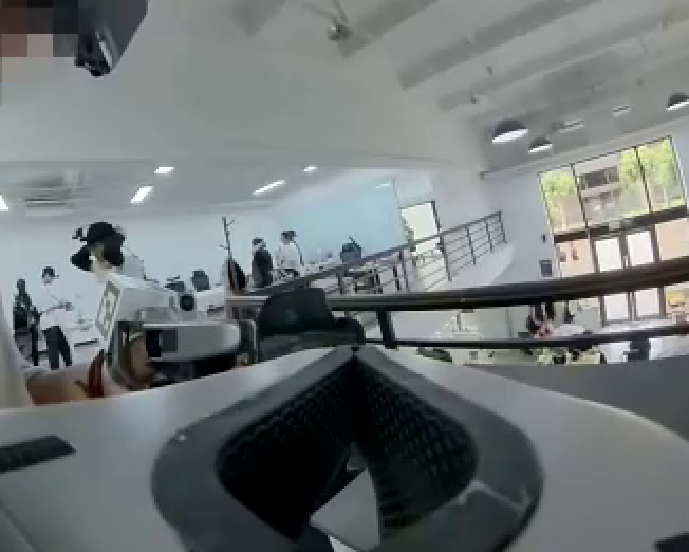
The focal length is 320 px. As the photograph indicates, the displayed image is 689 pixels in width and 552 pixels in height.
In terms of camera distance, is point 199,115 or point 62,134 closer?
point 62,134

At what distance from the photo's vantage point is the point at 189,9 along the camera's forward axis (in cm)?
195.6

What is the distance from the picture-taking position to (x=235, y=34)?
2355 mm

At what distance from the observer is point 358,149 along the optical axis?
3566mm

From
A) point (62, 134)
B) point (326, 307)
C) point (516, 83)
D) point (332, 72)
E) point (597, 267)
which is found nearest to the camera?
point (326, 307)

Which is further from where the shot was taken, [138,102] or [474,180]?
[474,180]

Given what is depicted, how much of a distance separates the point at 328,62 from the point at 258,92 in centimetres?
114.0

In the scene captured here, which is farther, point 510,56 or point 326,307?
point 510,56

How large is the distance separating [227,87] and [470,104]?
4344 mm

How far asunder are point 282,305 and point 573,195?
6.710m

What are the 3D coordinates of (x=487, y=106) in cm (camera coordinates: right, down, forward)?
(267.7, -303.9, 505.7)

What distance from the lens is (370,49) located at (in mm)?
3321

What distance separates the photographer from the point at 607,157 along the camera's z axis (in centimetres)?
491.0

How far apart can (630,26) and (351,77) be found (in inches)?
162.34

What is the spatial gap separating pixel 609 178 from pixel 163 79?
7369 mm

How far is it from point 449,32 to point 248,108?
8.862ft

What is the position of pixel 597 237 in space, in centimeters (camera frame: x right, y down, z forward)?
(516.9, -53.5, 555.2)

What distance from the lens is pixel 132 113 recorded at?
1903 mm

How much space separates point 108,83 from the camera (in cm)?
174.9

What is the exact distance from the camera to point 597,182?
5214 mm

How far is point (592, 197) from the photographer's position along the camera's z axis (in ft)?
17.574

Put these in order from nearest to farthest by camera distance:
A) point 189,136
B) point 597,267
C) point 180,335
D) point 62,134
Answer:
point 180,335 < point 62,134 < point 189,136 < point 597,267

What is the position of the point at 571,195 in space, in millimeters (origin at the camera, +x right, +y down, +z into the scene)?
(4659, -1438, 5573)
